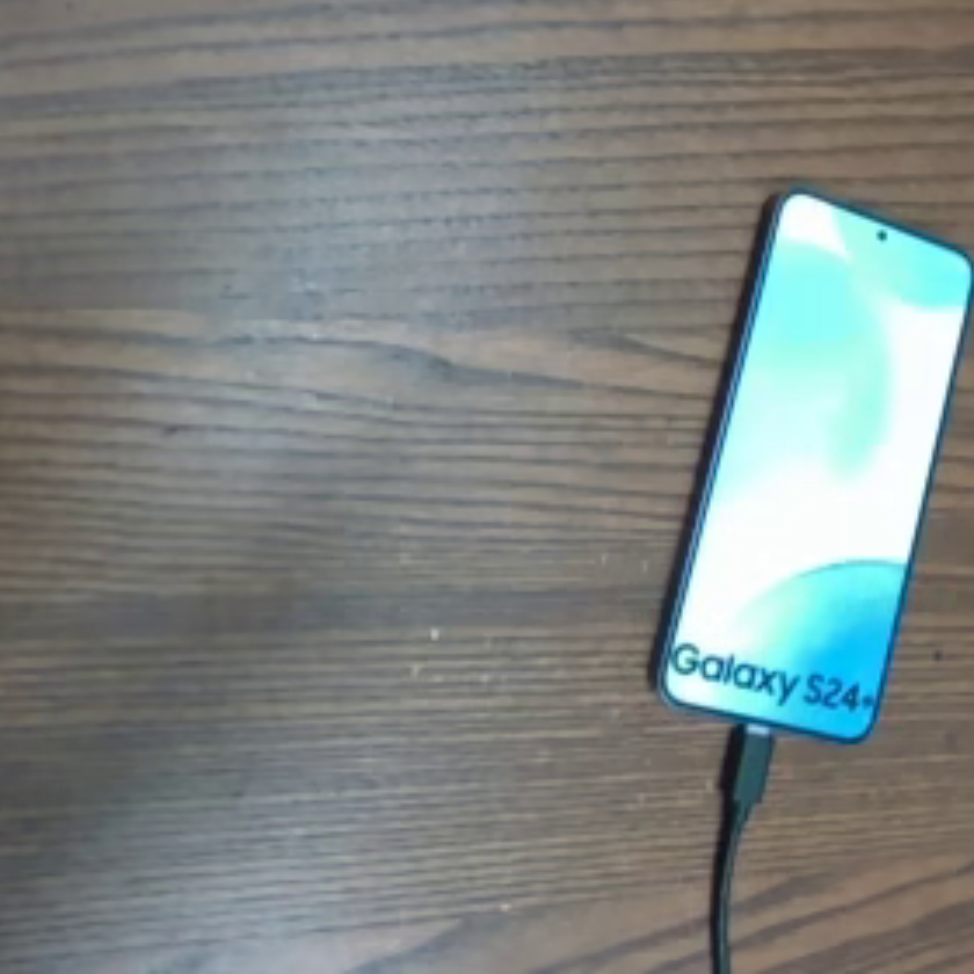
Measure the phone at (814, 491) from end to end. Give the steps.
Actual size: about 15.6 cm
Endpoints: (758, 722), (881, 219)
Apparent size = sqrt((881 - 758)^2 + (722 - 219)^2) = 518 px
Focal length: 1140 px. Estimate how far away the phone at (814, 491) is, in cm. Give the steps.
Depth = focal length * actual size / apparent size = 1140 * 15.6 / 518 = 34.3 cm
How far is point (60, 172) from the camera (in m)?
0.284
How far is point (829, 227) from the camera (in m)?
0.344
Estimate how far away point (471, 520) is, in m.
0.315
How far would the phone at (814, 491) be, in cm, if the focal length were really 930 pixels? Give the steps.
Depth = focal length * actual size / apparent size = 930 * 15.6 / 518 = 28.0 cm
